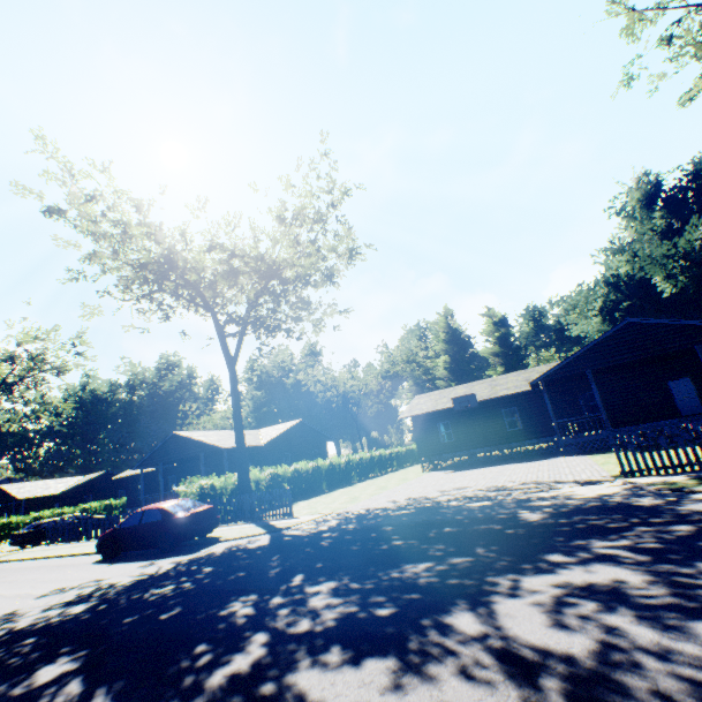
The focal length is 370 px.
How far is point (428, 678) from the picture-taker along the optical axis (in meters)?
3.30

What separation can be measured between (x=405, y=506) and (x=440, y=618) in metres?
9.42

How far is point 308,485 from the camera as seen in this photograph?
91.9 ft

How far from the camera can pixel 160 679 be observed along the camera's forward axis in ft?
13.5

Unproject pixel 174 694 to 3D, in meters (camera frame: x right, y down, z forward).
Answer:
(-1.83, 3.58, 3.76)

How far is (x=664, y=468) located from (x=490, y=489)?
211 inches

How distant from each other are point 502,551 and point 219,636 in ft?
15.3

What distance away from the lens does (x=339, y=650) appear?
4.05 metres

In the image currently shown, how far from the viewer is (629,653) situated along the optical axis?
10.4 ft

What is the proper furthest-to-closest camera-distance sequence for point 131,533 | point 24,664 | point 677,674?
1. point 131,533
2. point 24,664
3. point 677,674

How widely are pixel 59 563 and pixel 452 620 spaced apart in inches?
708

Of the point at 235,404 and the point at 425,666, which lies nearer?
the point at 425,666

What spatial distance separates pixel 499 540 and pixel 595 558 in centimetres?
197

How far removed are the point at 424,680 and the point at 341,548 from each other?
5.81 m

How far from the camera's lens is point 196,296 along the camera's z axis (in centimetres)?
2683

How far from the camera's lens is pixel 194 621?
569 cm

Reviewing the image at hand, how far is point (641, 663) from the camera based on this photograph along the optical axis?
119 inches

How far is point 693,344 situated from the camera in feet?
63.7

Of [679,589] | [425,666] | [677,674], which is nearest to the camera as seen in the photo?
[677,674]

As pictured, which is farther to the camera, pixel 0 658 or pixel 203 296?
pixel 203 296

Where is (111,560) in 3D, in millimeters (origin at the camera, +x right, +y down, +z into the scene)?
(-8718, 7652, 13196)

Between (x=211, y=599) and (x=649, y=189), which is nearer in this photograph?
(x=211, y=599)

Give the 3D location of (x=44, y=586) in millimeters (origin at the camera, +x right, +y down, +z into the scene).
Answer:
(-9041, 6953, 10670)
